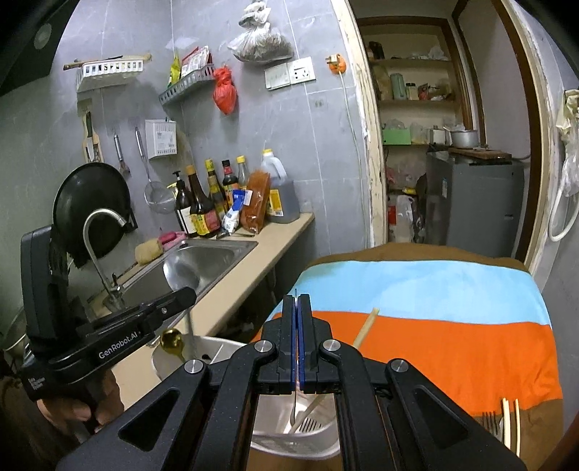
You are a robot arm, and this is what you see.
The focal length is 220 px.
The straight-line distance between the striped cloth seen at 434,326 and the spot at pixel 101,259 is 91 centimeters.
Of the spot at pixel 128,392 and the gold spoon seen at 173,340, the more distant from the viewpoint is the spot at pixel 128,392.
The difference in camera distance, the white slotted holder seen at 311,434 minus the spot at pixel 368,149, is -52 centimeters.
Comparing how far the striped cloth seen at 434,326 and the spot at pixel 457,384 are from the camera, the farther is the striped cloth seen at 434,326.
